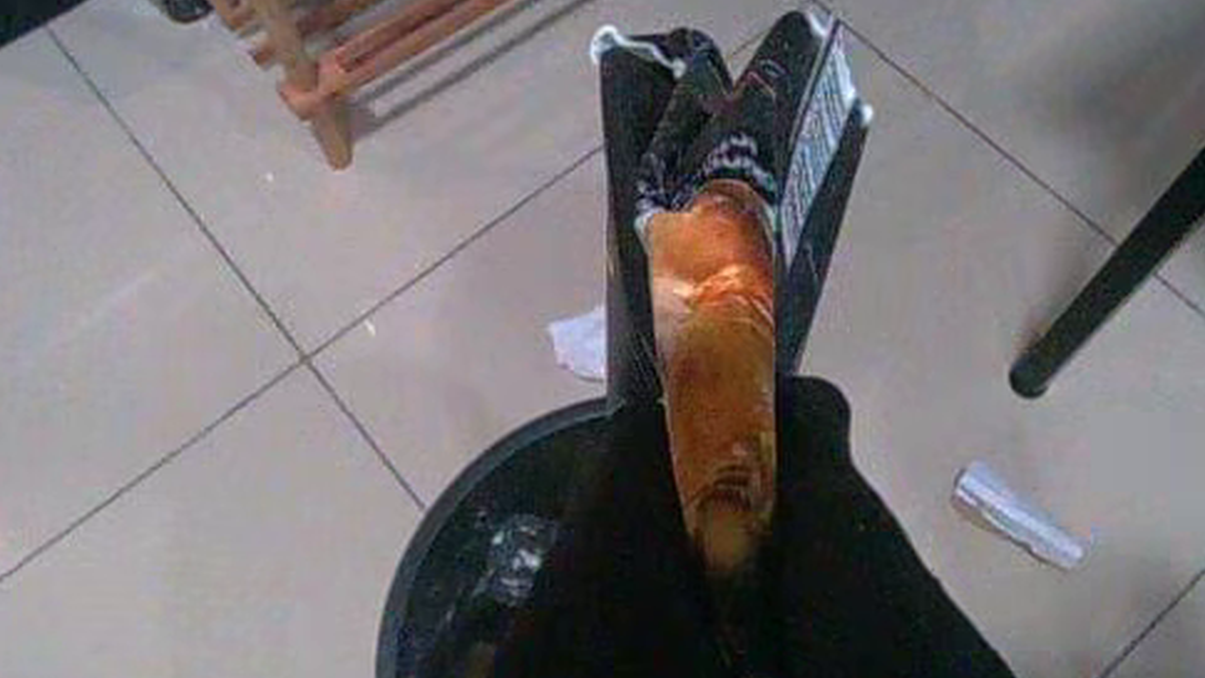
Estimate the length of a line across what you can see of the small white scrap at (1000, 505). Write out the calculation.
True size ≈ 10.0 cm
Edge pixels: (957, 474), (1080, 562)
Apparent size = sqrt((1080 - 957)^2 + (562 - 474)^2) = 151 px
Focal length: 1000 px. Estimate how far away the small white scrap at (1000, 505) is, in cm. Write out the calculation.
Depth = focal length * true size / apparent size = 1000 * 10.0 / 151 = 66.2 cm
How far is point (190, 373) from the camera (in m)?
0.789
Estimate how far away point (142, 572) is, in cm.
72.9
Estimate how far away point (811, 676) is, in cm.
6.3
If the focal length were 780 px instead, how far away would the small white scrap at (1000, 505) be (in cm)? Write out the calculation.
Depth = focal length * true size / apparent size = 780 * 10.0 / 151 = 51.7 cm
